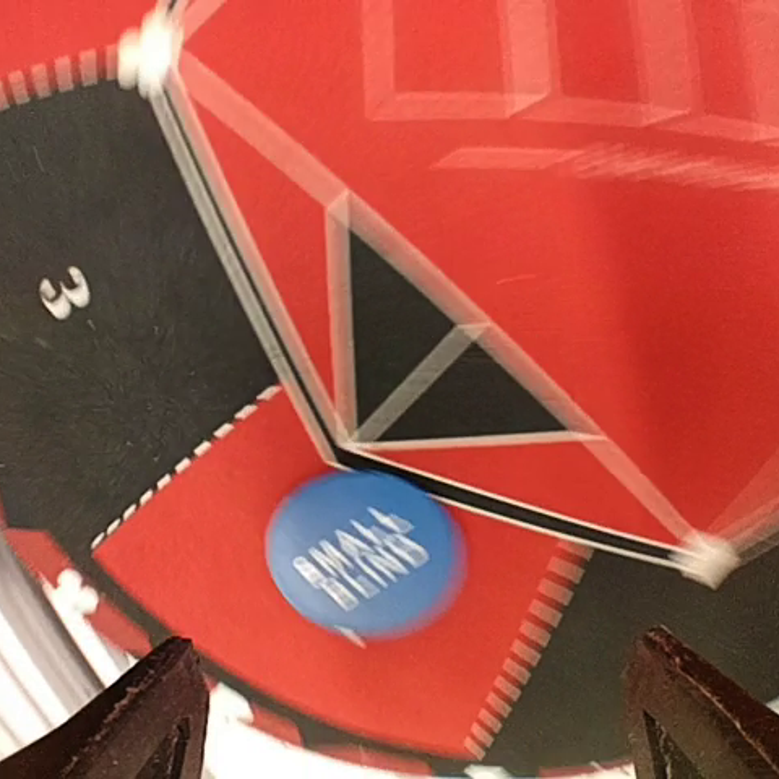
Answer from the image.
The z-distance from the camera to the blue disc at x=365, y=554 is 137mm.
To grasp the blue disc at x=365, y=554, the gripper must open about 51mm.
